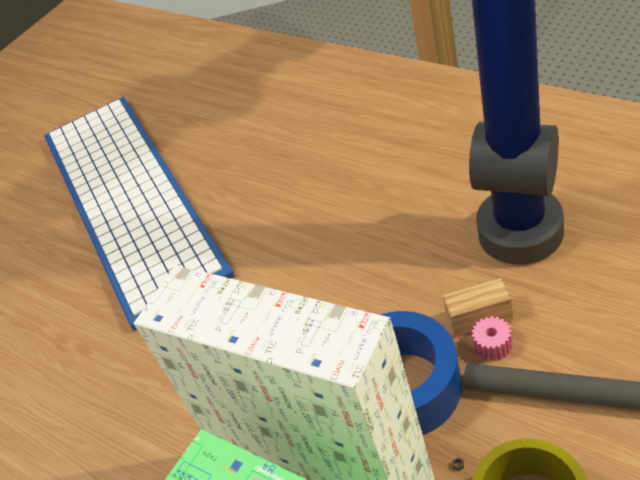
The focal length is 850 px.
If I'm looking through this camera, how far away is the keyboard at 131,205, in centimeters? Roughly is fine. Say it as you would aloud.

one hundred nine centimetres

If I'm looking through this camera, how far away is the spot at 568,185, in centimeters? Roughly is fine. Say it as you would aloud.

ninety-six centimetres

If I'm looking through this camera, how far away is the spot at 270,473, in centimeters? Roughly is fine. Say it as you would aloud.

fifty-five centimetres

If I'm looking through this camera, how far away is the gear at 492,338, in centimeters? Roughly is fine. Say it as you would aloud.

eighty-two centimetres

If I'm looking through this camera, how far away is the spot at 167,185, in centimeters? Roughly is fine. Say it as you would aloud.

one hundred ten centimetres

